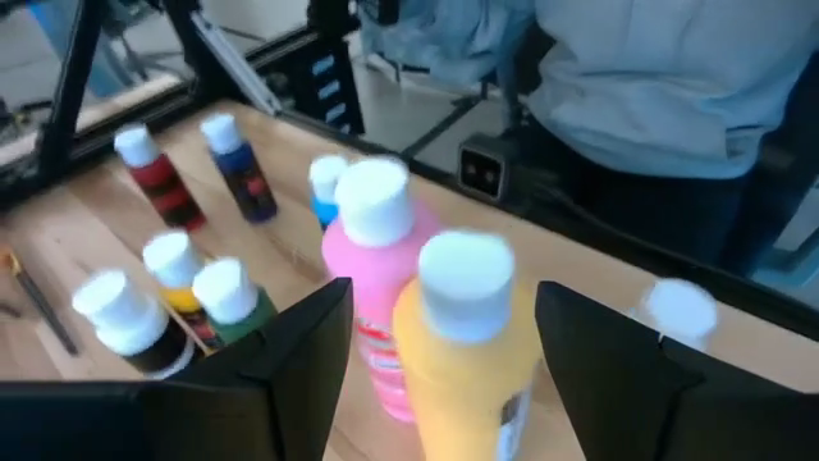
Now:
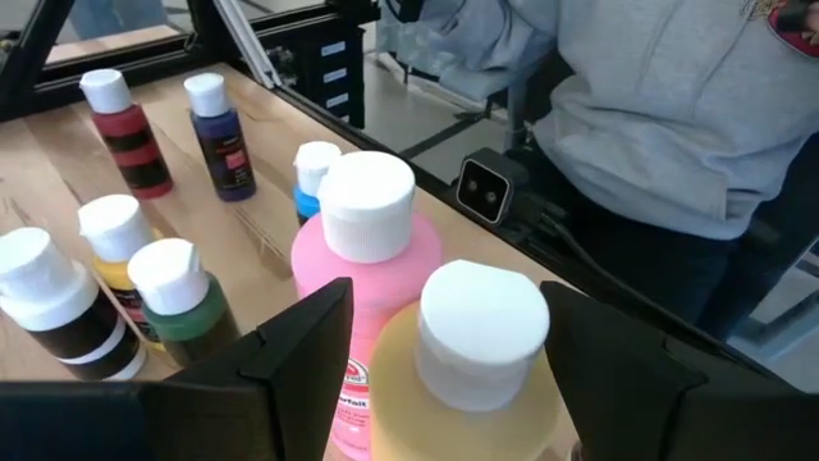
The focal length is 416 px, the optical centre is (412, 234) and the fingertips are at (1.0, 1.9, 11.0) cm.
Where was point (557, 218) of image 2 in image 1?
[551, 184]
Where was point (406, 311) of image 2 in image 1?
[415, 280]
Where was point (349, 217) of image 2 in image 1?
[362, 213]
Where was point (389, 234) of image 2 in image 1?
[396, 221]
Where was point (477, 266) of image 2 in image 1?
[461, 234]
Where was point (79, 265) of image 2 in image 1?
[150, 297]
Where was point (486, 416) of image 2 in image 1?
[484, 345]
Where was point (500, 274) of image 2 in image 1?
[479, 236]
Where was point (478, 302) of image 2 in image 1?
[468, 256]
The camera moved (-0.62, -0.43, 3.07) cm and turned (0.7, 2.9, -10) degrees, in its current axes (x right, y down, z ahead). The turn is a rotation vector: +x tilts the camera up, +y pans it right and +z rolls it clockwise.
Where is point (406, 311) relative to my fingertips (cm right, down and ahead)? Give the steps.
In image 1: (415, 280)
Lens distortion: small
Corrected for the turn = (415, 280) rotated by (-0.7, -2.9, 10) degrees = (386, 283)
Shift in y = 283 - 311 = -28 px
Pixels from centre = 283 - 234 = 49 px
Depth = (focal length * move down - pixels from centre * move ahead) / shift = (416 * (-0.43) - 49 * 3.07) / (-28) = (-178.88 - 150.43) / (-28) = -329.31 / (-28) = 11.8 cm
Right of the camera = (x - centre x) * depth / focal length = (406 - 412) * 11.8 / 416 = -0.2 cm
Down from the camera = (y - centre y) * depth / focal length = (311 - 234) * 11.8 / 416 = 2.2 cm
From the fingertips = (right, down, depth) - fingertips = (-0.2, 2.2, 11.8) - (1.0, 1.9, 11.0) = (-1.2, 0.3, 0.8) cm
Would closing now pinch that exact spot? maybe
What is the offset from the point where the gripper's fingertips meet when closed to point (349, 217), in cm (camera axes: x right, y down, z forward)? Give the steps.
In image 1: (362, 213)
Lens distortion: small
Corrected for the turn = (362, 213) rotated by (-0.7, -2.9, 10) degrees = (345, 208)
Shift in y = 208 - 217 = -9 px, too small to triangulate
Depth by eye ~ 11.3 cm
Right of the camera = (x - centre x) * depth / focal length = (349 - 412) * 11.3 / 416 = -1.7 cm
Down from the camera = (y - centre y) * depth / focal length = (217 - 234) * 11.3 / 416 = -0.5 cm
From the fingertips = (right, down, depth) - fingertips = (-1.7, -0.5, 11.3) - (1.0, 1.9, 11.0) = (-2.7, -2.4, 0.3) cm
Would closing now pinch that exact spot? no
